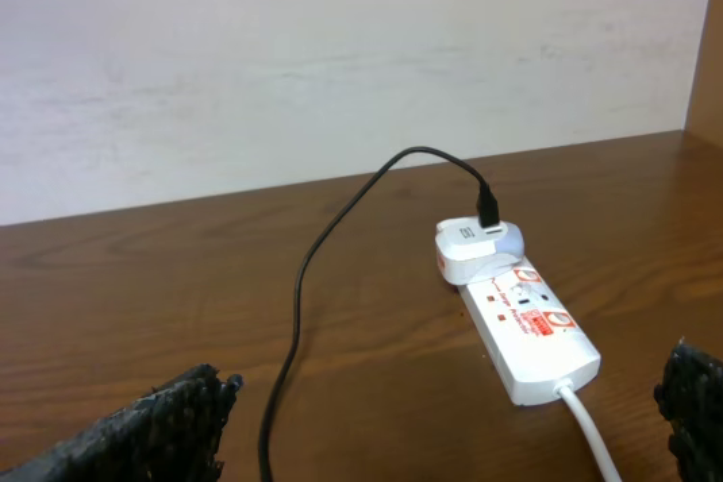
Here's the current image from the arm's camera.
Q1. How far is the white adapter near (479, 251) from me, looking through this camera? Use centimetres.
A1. About 34.1 cm

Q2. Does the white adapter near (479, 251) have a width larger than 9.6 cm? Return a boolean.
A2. False

